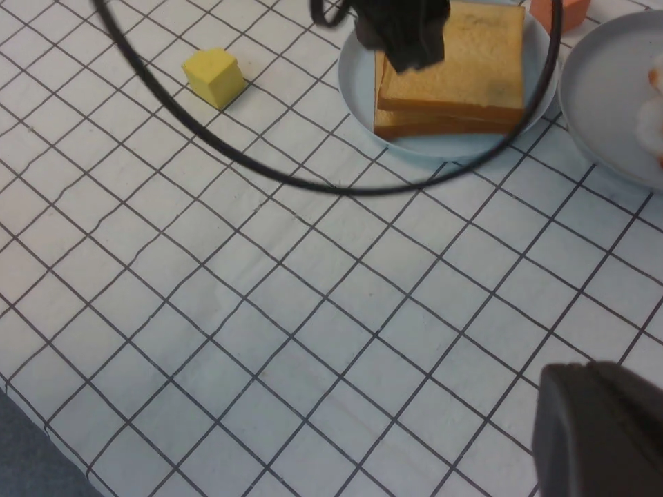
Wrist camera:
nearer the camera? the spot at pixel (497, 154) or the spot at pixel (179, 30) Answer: The spot at pixel (497, 154)
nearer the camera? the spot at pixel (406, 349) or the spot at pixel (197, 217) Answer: The spot at pixel (406, 349)
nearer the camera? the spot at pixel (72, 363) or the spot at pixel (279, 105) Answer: The spot at pixel (72, 363)
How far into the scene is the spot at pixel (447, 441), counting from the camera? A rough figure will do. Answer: 17 inches
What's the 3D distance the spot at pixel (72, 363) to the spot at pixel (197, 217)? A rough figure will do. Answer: 6 inches
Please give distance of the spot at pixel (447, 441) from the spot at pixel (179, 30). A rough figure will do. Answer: 19 inches
